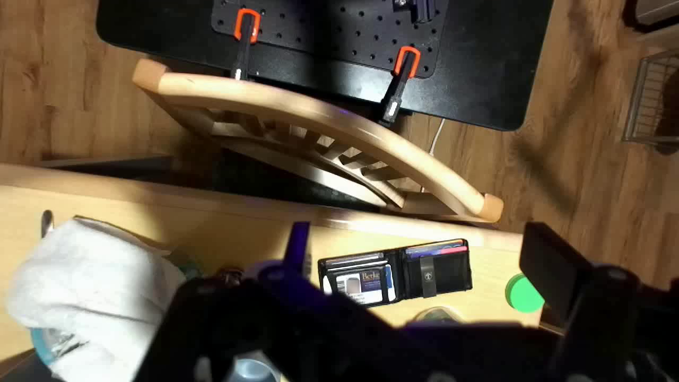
Operator: Nearer to camera: the spot at (532, 70), or the spot at (485, 131)?
[A] the spot at (532, 70)
[B] the spot at (485, 131)
Robot: [A]
Operator: How far is the spot at (246, 223) located from the spot at (261, 219)?
Robot: 2.2 cm.
Operator: If you measured from the camera, would the spot at (390, 237) or the spot at (598, 86) be closer?
[A] the spot at (598, 86)
[B] the spot at (390, 237)
Robot: [B]
